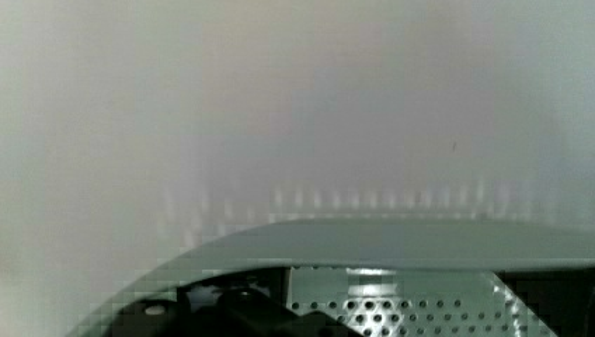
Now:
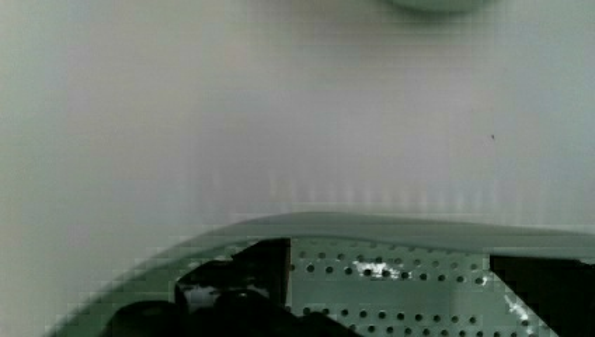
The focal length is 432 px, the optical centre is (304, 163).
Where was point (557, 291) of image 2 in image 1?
on the gripper
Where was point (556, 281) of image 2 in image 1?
on the gripper
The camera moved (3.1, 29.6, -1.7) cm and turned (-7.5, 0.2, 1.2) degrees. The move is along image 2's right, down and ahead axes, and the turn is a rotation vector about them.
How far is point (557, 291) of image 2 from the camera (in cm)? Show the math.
In image 1: it moves with the camera, so can't triangulate
Depth ~ 13.6 cm
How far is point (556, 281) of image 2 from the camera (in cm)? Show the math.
In image 1: it moves with the camera, so can't triangulate
Depth ~ 13.7 cm
